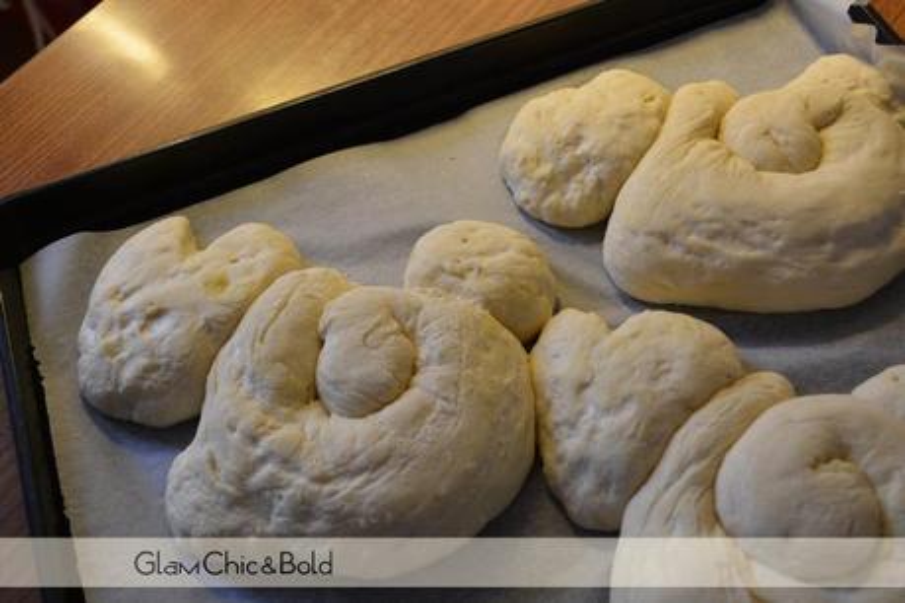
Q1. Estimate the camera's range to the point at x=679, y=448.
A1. 46.7 cm.

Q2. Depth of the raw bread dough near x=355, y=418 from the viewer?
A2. 47.8 cm.

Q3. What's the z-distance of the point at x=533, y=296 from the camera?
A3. 52.6 cm.

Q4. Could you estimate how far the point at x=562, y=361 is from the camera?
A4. 50.2 cm.

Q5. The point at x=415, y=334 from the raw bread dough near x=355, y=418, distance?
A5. 3.9 cm.

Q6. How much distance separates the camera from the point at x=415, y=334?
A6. 49.5 cm.

